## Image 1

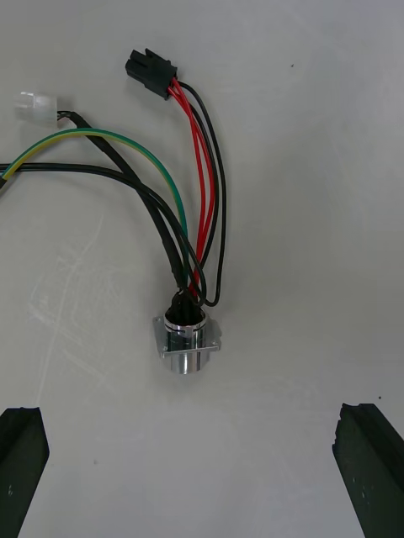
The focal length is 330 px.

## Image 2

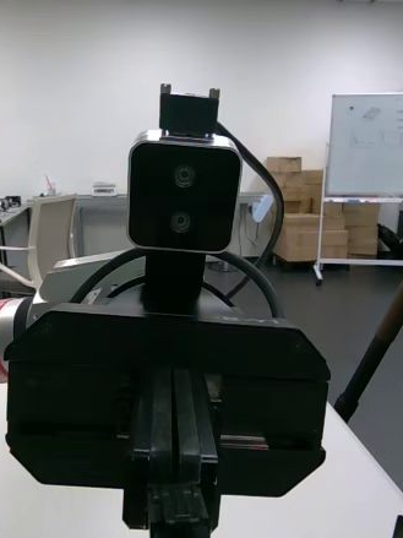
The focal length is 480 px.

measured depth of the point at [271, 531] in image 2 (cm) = 59
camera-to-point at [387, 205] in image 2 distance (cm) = 540
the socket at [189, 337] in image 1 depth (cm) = 16
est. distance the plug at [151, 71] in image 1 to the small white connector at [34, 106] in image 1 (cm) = 6
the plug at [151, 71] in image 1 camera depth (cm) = 16
